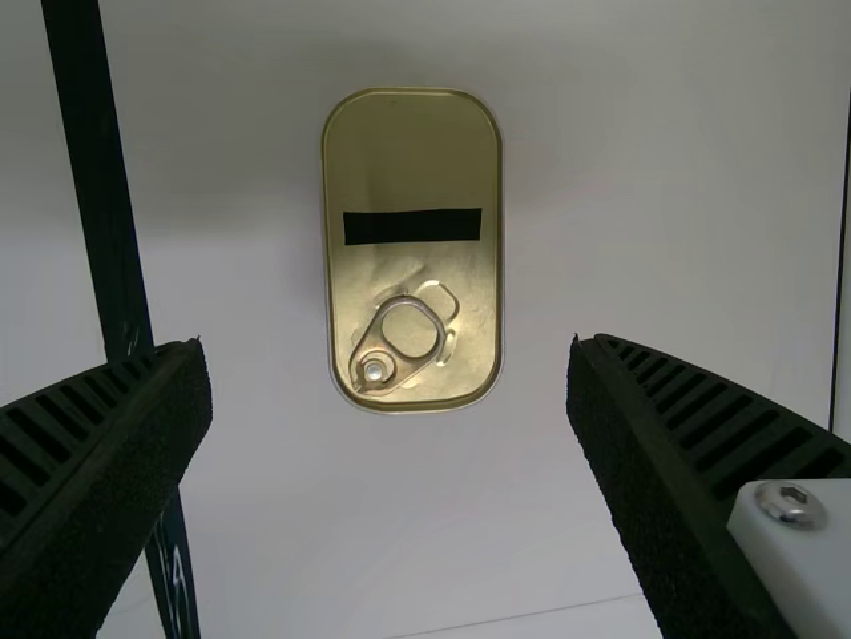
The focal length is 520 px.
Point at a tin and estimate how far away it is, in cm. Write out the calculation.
Location: (411, 175)
Edges: (410, 88), (414, 411)
Span in pixels = sqrt((414 - 410)^2 + (411 - 88)^2) = 323 px
Actual span: about 10.1 cm
Depth = focal length * actual span / span in pixels = 520 * 10.1 / 323 = 16.3 cm
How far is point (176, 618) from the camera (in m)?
0.222
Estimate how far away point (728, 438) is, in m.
0.077
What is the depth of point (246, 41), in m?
0.191
